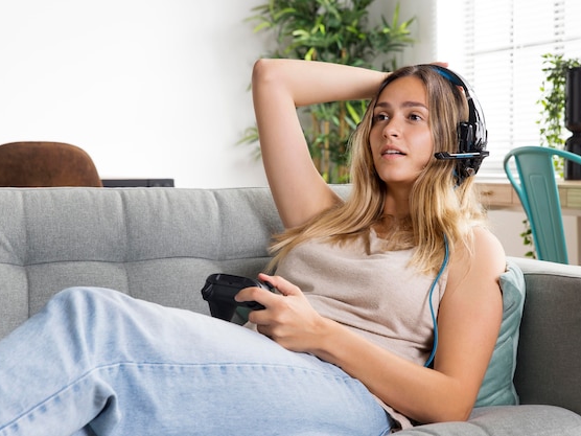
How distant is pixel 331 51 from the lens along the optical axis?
447 cm

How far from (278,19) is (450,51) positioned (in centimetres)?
99

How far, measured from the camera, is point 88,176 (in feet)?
7.62

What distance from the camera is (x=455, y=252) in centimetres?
137

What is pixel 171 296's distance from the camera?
157cm

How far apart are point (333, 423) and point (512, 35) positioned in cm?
326

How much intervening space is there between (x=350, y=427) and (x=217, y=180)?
11.1ft

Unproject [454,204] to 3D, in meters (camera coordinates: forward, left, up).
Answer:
(1.50, -0.31, 0.03)

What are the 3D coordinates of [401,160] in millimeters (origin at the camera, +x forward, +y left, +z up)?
(1526, -215, 111)

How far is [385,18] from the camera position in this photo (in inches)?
183

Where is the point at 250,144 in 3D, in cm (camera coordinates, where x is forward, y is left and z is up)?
(458, 23, 42)

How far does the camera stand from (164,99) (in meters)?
4.30

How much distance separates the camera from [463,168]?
152 cm

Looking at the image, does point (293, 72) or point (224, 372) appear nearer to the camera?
point (224, 372)

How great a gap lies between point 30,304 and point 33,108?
267cm

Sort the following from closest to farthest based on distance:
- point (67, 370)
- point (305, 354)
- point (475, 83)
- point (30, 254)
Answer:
point (67, 370)
point (305, 354)
point (30, 254)
point (475, 83)

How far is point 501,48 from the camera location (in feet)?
13.3

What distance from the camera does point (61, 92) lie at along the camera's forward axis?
400cm

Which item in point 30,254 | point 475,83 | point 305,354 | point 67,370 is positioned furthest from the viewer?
point 475,83

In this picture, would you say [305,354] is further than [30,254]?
No

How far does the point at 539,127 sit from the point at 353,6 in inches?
56.6

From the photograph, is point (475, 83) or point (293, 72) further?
point (475, 83)

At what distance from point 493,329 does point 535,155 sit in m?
1.42
